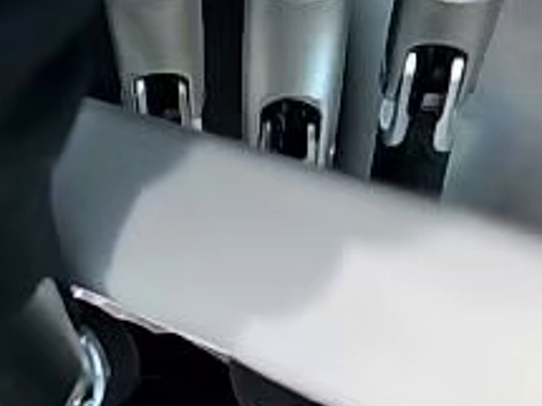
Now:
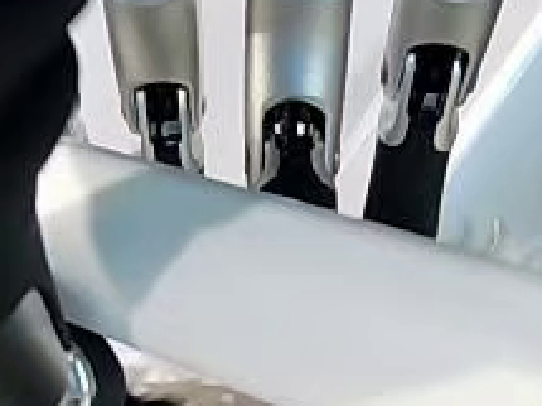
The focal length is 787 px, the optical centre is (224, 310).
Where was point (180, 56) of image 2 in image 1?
moved
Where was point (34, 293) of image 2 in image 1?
on the gripper
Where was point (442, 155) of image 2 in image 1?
on the gripper
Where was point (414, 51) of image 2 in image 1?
on the gripper
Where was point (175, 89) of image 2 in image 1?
on the gripper
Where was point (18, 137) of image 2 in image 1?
on the gripper
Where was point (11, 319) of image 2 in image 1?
on the gripper
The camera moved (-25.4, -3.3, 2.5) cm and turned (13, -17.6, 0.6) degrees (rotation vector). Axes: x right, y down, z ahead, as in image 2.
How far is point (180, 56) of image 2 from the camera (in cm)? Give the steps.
Match in image 1: it moved, so can't triangulate
Estimated depth ≈ 14.2 cm
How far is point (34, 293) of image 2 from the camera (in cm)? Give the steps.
Match in image 1: it moves with the camera, so can't triangulate
Estimated depth ≈ 8.3 cm
